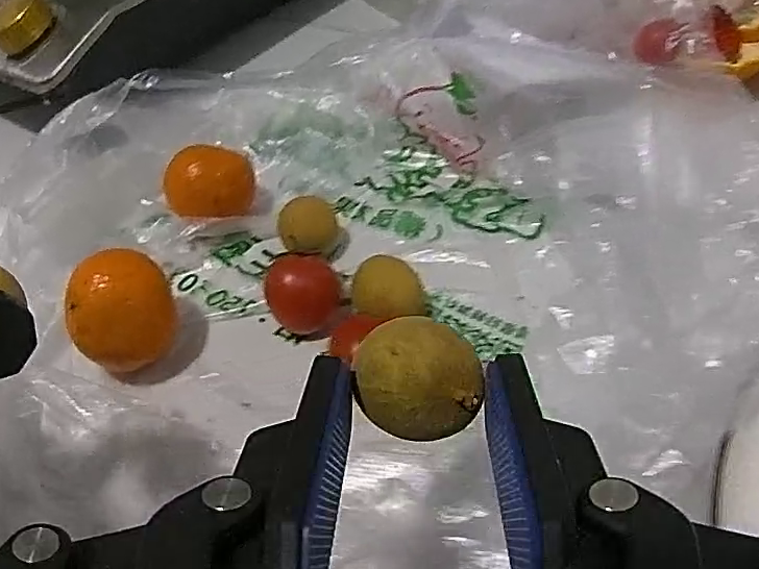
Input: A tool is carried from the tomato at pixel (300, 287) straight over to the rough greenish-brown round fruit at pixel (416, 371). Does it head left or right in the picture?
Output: right
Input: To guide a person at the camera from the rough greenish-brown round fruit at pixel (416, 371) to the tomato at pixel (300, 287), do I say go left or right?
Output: left
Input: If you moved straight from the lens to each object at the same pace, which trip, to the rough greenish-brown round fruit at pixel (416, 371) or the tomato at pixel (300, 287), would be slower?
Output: the tomato
